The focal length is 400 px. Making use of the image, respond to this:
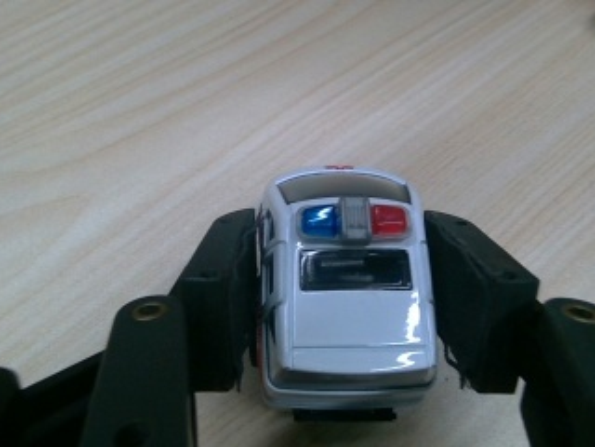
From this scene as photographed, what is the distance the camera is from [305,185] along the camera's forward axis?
9.0 centimetres

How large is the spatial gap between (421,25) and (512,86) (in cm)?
4.2

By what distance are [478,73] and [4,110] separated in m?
0.166

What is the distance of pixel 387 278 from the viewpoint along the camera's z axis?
80mm

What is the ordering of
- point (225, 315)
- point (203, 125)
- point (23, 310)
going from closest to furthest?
1. point (225, 315)
2. point (23, 310)
3. point (203, 125)

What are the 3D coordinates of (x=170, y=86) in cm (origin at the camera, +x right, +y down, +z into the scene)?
(-4.4, -4.8, 14.0)

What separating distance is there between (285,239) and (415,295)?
0.093 ft

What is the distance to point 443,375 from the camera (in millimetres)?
100

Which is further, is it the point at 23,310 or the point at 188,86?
the point at 188,86

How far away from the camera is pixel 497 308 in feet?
0.229

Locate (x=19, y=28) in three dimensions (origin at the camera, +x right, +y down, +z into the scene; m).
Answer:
(-0.104, -0.072, 0.150)

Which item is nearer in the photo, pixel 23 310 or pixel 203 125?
pixel 23 310

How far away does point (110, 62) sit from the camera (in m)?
0.144

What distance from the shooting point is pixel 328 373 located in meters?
0.072

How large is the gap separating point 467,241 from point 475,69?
0.092m

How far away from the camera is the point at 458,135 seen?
134 mm

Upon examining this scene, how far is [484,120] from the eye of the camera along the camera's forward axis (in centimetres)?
13.6
